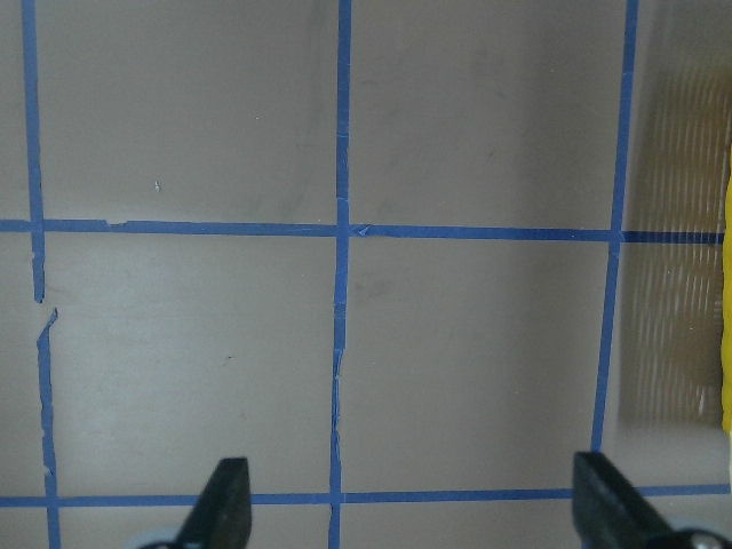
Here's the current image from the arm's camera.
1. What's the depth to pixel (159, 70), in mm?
414 mm
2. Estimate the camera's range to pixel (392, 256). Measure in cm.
45.0 cm
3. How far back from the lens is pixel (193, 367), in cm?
45.0 cm
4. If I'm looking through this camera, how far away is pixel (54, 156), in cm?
41.7 cm
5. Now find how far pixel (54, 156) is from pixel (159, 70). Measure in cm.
10.7 cm
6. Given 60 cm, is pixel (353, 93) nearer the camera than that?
yes
